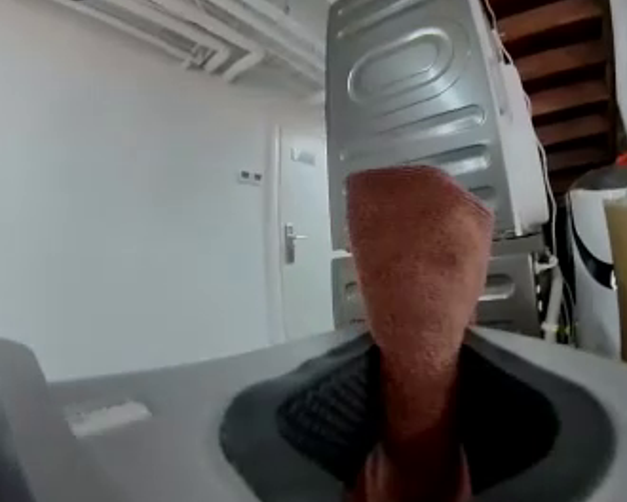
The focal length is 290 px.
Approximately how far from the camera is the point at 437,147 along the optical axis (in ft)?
1.80

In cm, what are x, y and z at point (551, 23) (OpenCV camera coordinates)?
(114.8, -114.2, 80.6)

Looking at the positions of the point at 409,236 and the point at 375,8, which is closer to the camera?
the point at 409,236

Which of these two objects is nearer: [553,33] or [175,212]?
[553,33]

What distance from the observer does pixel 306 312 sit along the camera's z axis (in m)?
2.67

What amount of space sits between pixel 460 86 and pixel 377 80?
23.7cm

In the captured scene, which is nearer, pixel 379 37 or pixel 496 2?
pixel 379 37

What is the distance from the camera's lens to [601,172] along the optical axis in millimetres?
714

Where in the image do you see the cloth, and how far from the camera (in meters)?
(413, 331), 0.086 meters

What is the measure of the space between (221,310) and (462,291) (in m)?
2.21

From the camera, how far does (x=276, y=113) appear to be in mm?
2451

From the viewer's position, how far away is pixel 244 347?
7.355 feet

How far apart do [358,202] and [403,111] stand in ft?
2.04

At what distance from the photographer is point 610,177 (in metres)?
0.66

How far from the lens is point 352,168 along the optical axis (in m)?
0.72

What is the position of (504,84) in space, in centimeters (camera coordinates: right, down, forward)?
(43.9, -39.2, 49.8)

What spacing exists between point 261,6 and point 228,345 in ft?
7.25

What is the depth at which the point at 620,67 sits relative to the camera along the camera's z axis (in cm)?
85.4
